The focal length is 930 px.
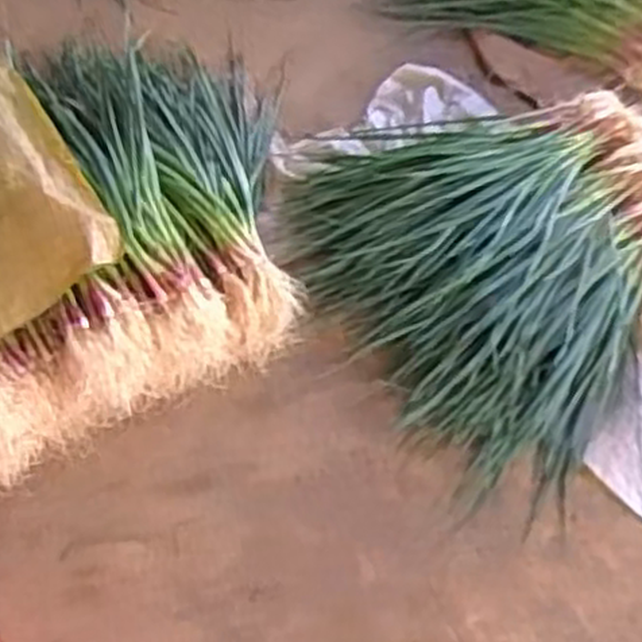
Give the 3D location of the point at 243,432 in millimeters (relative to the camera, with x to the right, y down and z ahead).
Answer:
(-116, 165, 1391)

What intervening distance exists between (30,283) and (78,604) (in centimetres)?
45.5

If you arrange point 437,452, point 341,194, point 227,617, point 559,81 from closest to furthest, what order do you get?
point 227,617 → point 437,452 → point 341,194 → point 559,81

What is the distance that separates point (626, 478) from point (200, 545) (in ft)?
2.069

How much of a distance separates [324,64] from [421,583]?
1.140 metres

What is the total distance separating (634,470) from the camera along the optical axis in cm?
143.1

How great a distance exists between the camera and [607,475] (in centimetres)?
142.1

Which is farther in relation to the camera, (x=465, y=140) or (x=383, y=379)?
(x=465, y=140)

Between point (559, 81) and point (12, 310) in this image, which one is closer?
point (12, 310)

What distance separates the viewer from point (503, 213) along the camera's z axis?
152.7cm

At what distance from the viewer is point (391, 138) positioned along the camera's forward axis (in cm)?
171.8

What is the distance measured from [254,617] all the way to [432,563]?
256mm

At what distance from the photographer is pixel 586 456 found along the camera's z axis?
143.0 cm

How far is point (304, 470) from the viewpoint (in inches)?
54.28

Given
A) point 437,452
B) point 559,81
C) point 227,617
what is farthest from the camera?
point 559,81

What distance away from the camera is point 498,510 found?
1.381m

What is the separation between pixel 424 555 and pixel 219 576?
11.22 inches

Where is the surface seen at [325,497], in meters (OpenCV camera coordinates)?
(0.005, 0.253, 1.363)

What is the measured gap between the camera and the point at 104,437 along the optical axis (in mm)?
1365

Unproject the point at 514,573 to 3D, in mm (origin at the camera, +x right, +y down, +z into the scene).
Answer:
(261, 343, 1315)

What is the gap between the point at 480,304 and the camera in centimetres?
147.3

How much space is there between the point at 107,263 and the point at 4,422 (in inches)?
11.11

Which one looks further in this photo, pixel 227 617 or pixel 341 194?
pixel 341 194
